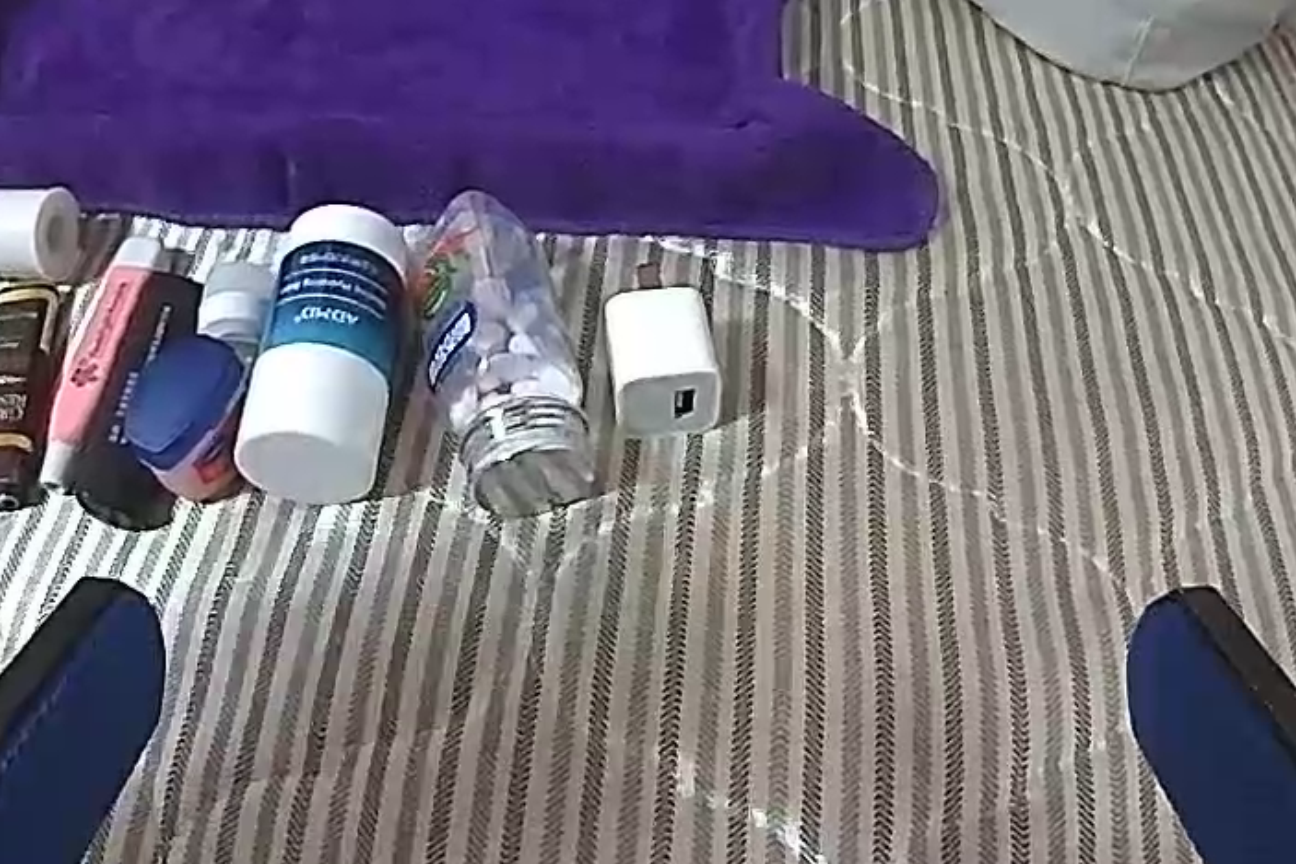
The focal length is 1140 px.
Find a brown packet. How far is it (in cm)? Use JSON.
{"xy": [4, 402], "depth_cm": 28.5}
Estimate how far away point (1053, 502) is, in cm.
28.0
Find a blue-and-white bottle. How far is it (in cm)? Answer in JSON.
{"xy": [318, 347], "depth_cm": 27.0}
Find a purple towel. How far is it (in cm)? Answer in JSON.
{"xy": [329, 28], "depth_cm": 40.4}
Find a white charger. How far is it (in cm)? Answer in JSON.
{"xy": [662, 387], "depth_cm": 28.0}
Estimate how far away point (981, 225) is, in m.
0.343
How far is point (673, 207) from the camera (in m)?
0.329
